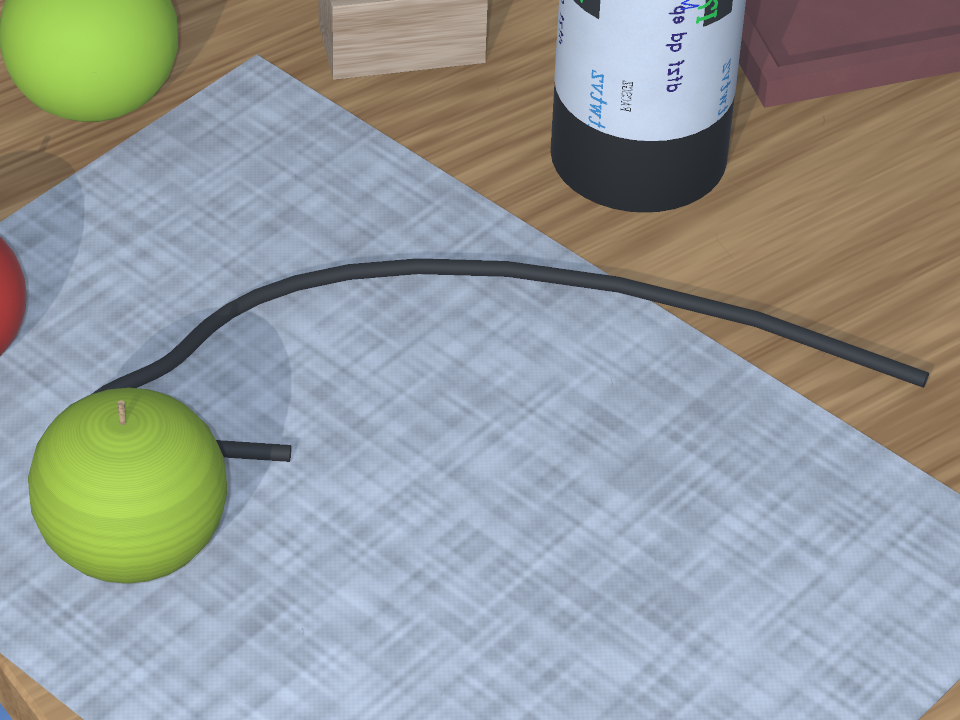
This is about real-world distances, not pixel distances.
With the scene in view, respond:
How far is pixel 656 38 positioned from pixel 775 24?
0.546 feet

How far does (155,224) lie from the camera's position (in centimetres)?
124.9

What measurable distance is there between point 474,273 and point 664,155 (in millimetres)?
93

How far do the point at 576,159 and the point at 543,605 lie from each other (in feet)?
0.754

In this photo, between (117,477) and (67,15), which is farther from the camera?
(67,15)

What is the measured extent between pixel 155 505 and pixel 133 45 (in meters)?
0.260

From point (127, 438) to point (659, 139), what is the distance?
11.13 inches

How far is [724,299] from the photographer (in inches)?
48.35

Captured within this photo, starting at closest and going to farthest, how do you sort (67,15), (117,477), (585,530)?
1. (117,477)
2. (585,530)
3. (67,15)

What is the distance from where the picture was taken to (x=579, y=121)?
1244 mm

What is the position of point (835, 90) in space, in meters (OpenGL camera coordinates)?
(0.156, 0.118, -1.319)

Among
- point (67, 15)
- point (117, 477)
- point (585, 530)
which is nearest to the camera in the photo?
point (117, 477)

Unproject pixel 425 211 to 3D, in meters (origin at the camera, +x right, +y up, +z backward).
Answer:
(-0.023, 0.062, -1.259)

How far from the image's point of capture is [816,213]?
1.266 metres

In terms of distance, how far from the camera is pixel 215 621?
1101mm

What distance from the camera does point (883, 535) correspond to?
1.139 m

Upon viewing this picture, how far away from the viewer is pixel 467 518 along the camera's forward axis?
114.0cm

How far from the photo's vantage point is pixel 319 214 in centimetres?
125.6

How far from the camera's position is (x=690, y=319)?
1.219 meters

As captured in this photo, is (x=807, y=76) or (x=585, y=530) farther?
(x=807, y=76)

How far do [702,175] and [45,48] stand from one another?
0.915 ft

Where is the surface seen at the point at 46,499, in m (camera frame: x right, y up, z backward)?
(-0.155, -0.050, -1.078)
